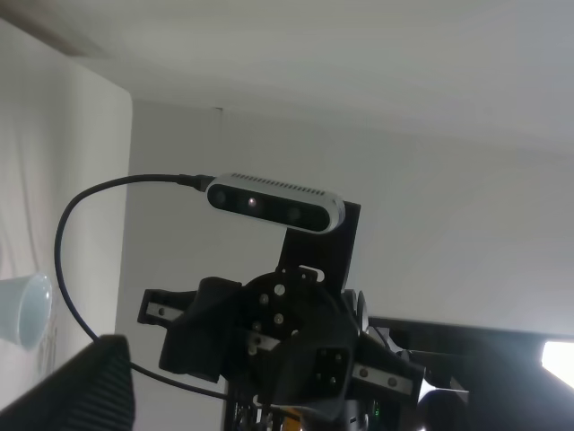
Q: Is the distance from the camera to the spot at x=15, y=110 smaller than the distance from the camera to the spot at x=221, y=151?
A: yes
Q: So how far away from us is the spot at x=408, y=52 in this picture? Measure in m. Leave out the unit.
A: 0.528
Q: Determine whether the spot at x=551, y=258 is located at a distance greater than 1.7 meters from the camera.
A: no
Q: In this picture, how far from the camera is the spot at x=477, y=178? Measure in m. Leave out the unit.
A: 1.175
